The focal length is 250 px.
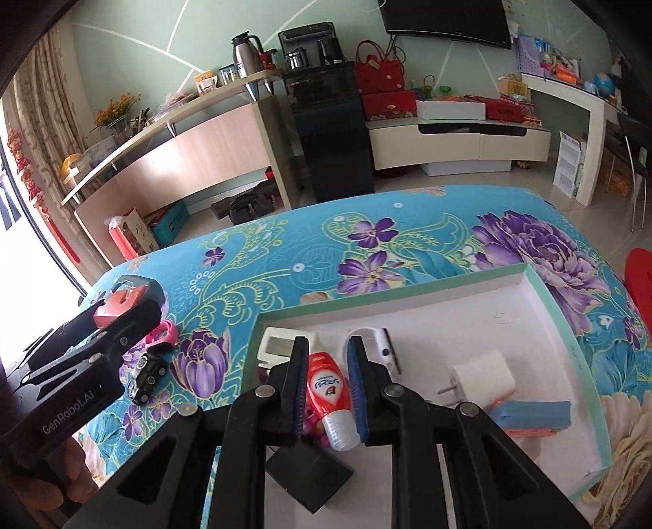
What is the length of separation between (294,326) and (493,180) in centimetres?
152.2

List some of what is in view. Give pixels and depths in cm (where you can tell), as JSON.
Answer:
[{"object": "white box", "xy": [526, 301], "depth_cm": 19.8}, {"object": "white watch", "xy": [377, 342]}, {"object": "black toy car", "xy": [147, 377], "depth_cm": 22.2}, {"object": "black square", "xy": [308, 474], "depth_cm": 12.6}, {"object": "pink watch band", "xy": [163, 336]}, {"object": "red bottle", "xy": [329, 397], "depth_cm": 14.1}]

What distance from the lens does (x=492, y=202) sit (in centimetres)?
31.4

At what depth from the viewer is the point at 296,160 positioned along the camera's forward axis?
4.588 ft

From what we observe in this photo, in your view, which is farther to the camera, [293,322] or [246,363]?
[293,322]

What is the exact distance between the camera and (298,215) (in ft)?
1.280

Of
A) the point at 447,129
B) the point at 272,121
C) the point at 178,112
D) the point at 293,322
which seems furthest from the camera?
the point at 447,129

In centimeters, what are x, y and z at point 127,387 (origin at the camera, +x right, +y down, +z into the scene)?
(-24.4, 13.3, 21.5)

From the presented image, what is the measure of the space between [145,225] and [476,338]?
1.697m

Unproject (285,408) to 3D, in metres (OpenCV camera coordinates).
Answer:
(-0.012, 0.040, 0.070)

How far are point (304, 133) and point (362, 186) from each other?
40.7 centimetres

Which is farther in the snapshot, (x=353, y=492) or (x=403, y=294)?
(x=403, y=294)

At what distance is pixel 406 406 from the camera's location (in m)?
0.065

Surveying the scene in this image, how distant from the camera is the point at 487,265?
24.3cm

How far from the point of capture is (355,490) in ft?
0.435

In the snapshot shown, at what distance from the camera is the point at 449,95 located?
44.10 inches

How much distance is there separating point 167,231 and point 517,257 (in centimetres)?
173.8

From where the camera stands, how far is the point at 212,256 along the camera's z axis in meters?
0.371
